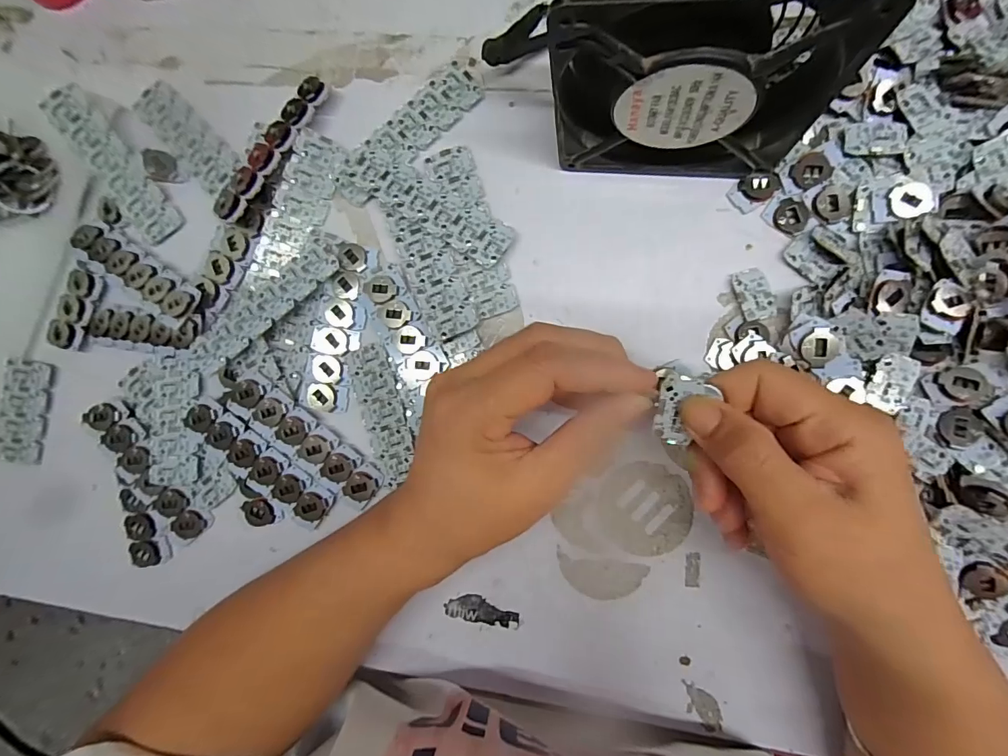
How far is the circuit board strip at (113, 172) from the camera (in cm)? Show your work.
Edges: (55, 89), (169, 237)
Actual span ≈ 12.5 cm
Span in the image = √((169 − 55)² + (237 − 89)²) = 187 px
Focal length ≈ 440 px
Distance from the camera = focal length × actual span / span in the image = 440 × 12.5 / 187 = 29.4 cm
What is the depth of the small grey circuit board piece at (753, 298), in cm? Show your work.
Edges: (743, 270), (765, 320)
Actual span ≈ 3.1 cm
Span in the image = √((765 − 743)² + (320 − 270)²) = 55 px
Distance from the camera = focal length × actual span / span in the image = 440 × 3.1 / 55 = 24.8 cm
